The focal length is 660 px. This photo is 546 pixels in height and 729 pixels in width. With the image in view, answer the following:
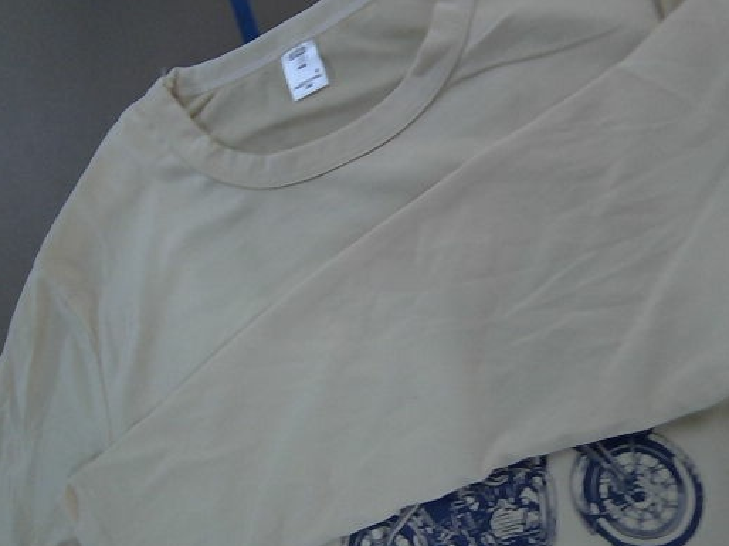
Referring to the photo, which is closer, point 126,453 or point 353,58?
point 353,58

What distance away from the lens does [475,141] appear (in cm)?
30.0

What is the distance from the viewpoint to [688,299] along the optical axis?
25.2cm

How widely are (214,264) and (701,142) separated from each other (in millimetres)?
244

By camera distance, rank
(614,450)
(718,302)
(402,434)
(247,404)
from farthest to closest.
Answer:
(247,404) → (402,434) → (614,450) → (718,302)

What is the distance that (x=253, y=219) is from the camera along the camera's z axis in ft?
1.149

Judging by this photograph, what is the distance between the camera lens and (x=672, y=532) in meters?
0.267

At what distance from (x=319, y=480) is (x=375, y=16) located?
0.231 m

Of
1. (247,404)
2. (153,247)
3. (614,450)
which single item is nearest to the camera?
(614,450)

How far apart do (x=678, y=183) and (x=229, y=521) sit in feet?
0.907

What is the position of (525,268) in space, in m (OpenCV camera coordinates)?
(0.072, -0.002, 0.289)

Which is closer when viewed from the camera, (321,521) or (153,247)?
(321,521)

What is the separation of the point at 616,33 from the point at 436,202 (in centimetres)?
10.6

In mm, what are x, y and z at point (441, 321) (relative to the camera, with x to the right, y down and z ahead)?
(36, 22, 303)

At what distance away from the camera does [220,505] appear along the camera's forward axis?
14.01 inches

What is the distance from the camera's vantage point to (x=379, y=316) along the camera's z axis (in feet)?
1.042

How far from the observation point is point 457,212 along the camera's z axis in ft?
0.990

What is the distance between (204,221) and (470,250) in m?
0.151

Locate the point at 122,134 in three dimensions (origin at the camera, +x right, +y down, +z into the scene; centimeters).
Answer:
(-13.8, -8.0, 38.1)

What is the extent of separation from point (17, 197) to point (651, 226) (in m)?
0.374

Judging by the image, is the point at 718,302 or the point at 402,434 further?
the point at 402,434

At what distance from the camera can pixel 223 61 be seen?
1.171 feet

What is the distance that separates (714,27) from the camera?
0.798 ft
